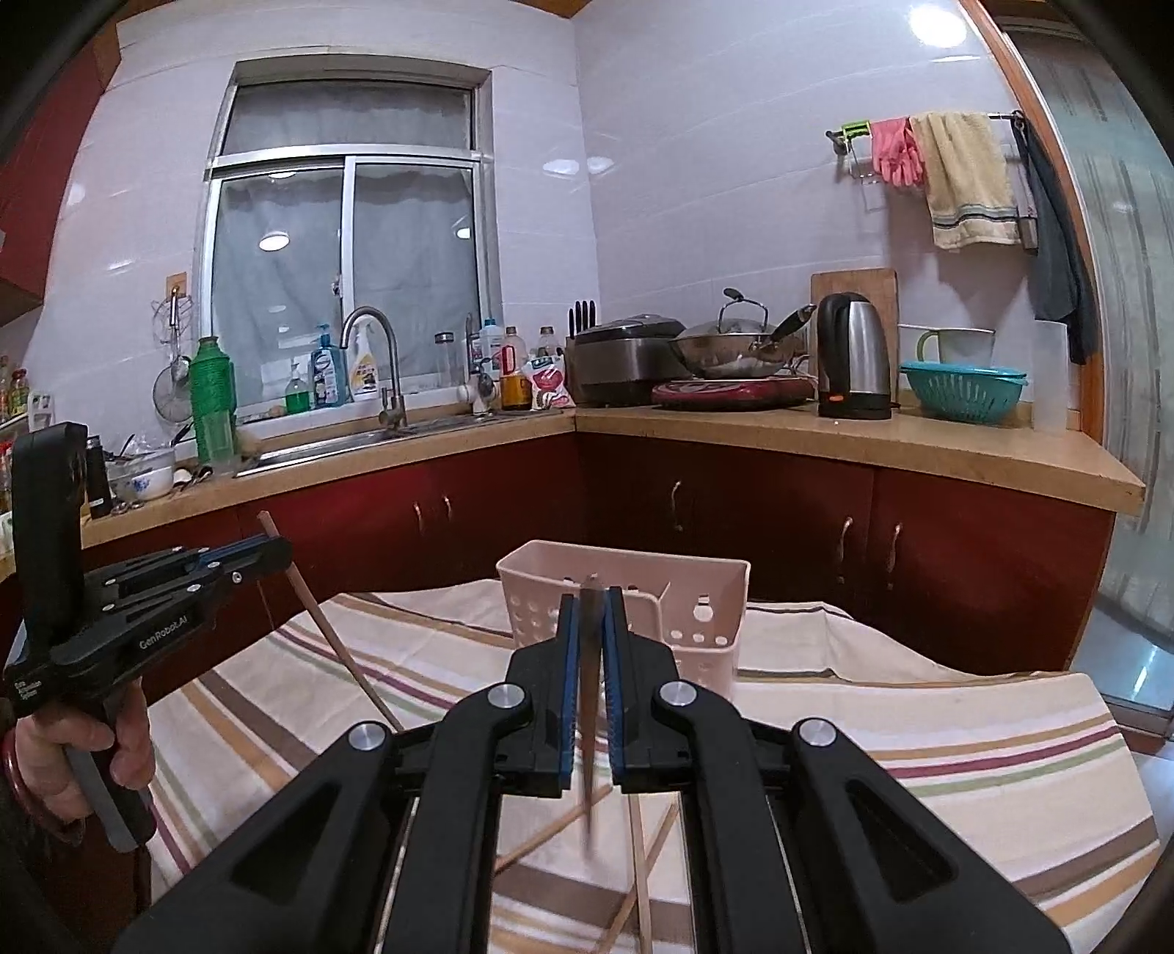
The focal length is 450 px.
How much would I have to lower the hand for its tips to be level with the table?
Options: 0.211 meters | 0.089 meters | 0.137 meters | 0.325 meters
0.211 meters
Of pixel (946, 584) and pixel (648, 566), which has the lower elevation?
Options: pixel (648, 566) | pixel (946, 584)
pixel (946, 584)
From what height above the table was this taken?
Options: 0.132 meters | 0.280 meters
0.280 meters
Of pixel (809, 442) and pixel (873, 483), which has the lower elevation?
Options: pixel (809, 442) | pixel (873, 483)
pixel (873, 483)
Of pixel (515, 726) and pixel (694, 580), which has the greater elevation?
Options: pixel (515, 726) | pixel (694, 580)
pixel (515, 726)
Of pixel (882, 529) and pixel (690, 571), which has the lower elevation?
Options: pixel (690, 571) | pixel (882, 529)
pixel (882, 529)
